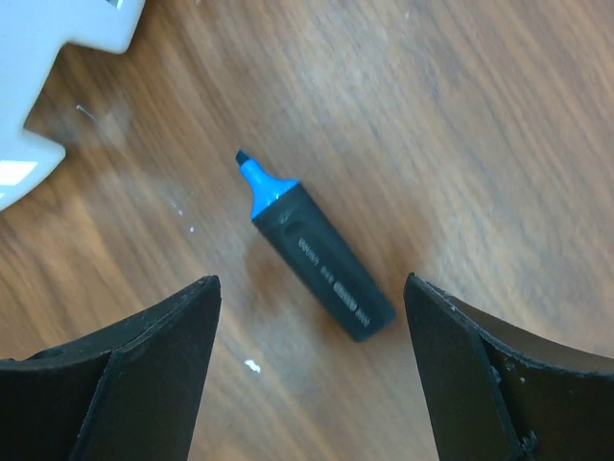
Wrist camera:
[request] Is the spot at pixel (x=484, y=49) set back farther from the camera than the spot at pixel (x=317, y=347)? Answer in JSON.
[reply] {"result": false}
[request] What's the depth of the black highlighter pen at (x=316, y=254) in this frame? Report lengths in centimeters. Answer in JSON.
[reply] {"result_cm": 16.1}
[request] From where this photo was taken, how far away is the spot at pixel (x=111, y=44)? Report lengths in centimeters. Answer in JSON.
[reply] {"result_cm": 15.2}
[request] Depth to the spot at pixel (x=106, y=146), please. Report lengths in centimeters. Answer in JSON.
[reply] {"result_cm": 18.0}
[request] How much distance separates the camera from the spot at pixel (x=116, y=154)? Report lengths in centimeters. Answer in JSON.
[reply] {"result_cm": 18.0}
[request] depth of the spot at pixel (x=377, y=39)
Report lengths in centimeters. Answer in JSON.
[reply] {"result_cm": 16.1}
